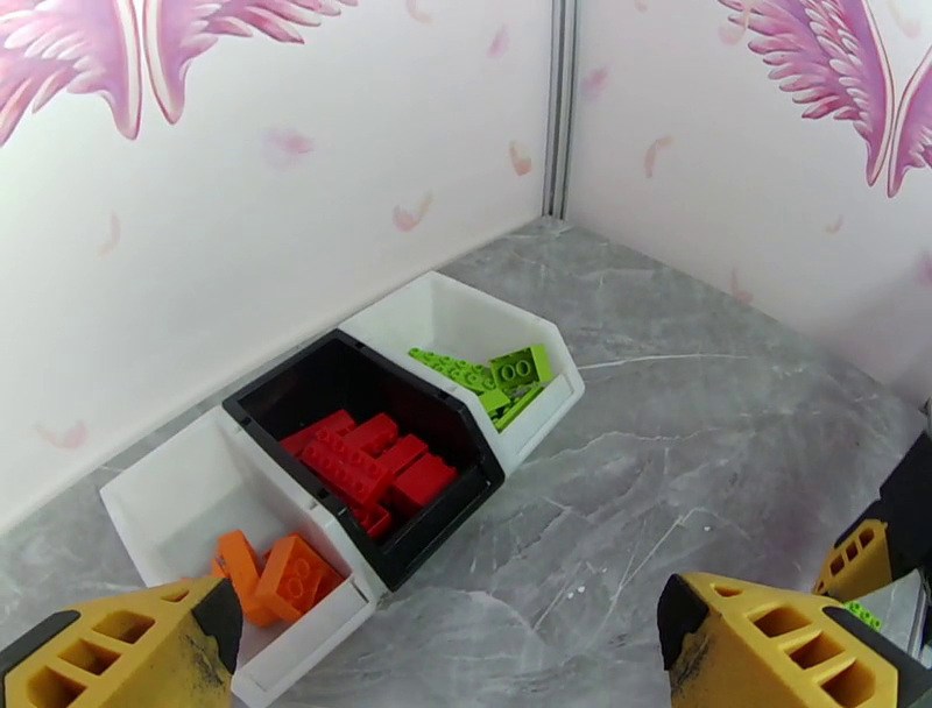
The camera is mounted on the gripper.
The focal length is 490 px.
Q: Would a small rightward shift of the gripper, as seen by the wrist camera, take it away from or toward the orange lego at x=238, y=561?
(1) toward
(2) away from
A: (2) away from
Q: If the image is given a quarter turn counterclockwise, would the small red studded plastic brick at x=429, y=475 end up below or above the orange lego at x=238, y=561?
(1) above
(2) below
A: (1) above
